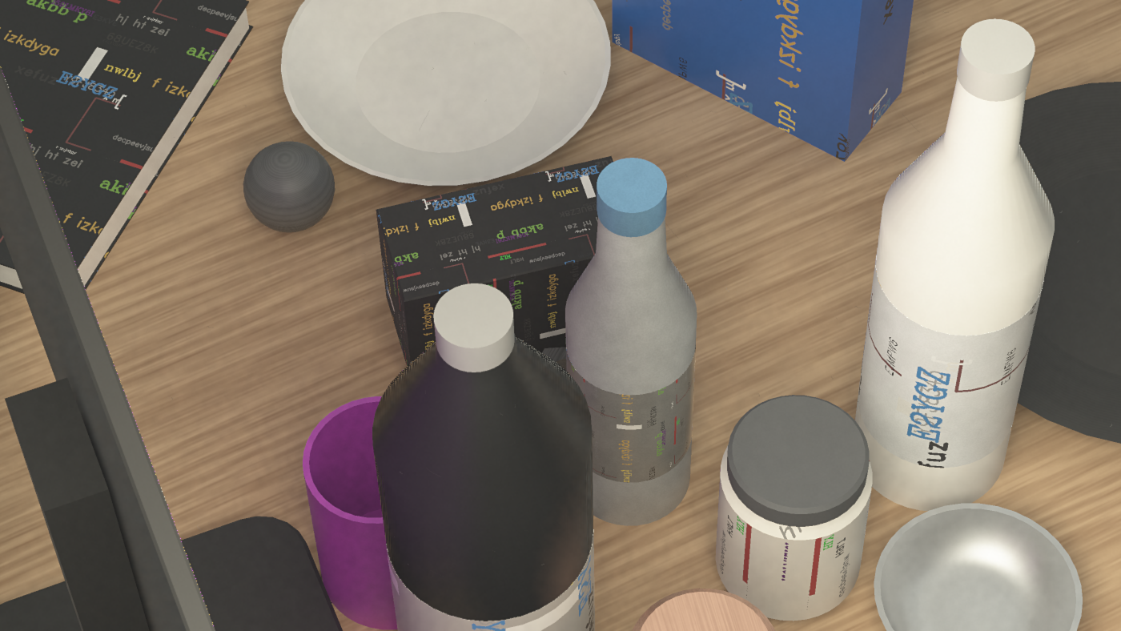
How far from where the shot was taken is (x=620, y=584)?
1303 millimetres

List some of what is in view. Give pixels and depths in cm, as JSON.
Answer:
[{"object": "bottle", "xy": [957, 288], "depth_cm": 117.5}]

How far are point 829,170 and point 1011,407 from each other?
22.0 cm

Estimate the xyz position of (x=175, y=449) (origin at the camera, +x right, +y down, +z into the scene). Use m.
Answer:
(-0.193, 0.067, 1.353)

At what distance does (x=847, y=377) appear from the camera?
137.1 centimetres

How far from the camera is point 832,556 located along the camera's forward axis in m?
1.242

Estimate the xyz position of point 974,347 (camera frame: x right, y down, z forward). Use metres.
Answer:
(0.186, 0.015, 1.210)

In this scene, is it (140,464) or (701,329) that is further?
(701,329)

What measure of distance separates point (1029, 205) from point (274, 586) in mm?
405

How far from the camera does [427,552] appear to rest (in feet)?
3.554

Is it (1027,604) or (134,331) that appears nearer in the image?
(1027,604)

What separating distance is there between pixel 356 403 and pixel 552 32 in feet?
1.080

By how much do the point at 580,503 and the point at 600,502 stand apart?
0.226m

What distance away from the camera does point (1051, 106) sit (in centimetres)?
145.1

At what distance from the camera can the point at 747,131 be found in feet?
4.810

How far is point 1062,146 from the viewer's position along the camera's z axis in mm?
1443

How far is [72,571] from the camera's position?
3.420 ft

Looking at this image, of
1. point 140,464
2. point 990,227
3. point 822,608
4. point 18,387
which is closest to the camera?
point 140,464
